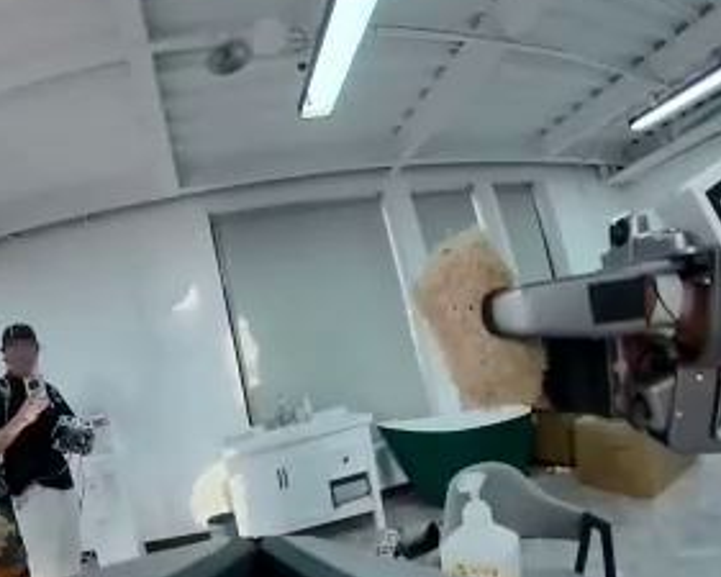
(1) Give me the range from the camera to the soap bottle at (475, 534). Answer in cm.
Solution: I'd say 46.1 centimeters.
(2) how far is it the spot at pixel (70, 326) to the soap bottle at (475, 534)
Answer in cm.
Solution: That's roughly 287.6 centimeters.
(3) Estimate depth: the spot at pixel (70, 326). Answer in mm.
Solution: Depth: 2263 millimeters.
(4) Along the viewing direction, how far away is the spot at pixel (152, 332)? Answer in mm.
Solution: Maybe 2493 millimeters.
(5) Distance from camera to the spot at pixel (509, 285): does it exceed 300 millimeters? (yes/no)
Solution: No.
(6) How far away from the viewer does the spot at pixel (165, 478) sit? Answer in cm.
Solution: Approximately 232.0 centimeters.
